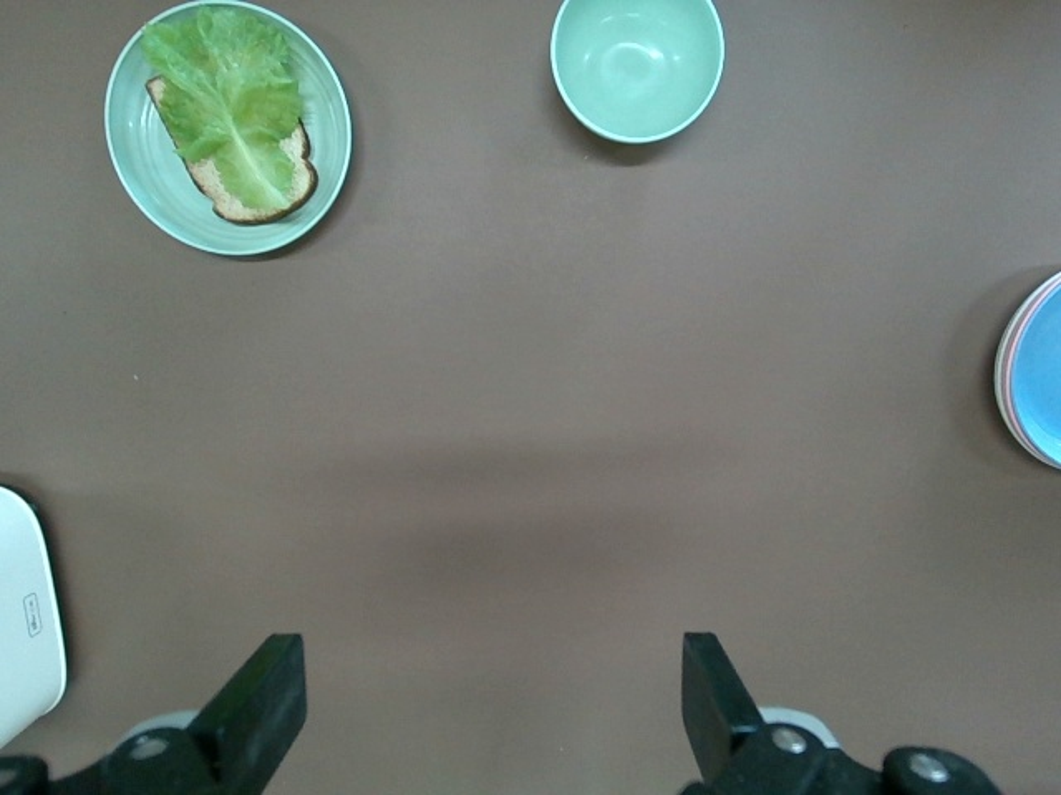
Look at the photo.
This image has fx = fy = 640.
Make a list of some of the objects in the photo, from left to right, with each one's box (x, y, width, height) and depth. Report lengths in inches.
- white plastic device: [0, 487, 66, 260], 22.4 in
- mint green plate: [104, 0, 249, 255], 21.0 in
- green lettuce leaf: [141, 5, 162, 204], 19.9 in
- bread slice: [146, 76, 172, 149], 20.8 in
- mint green bowl: [550, 0, 174, 144], 20.9 in

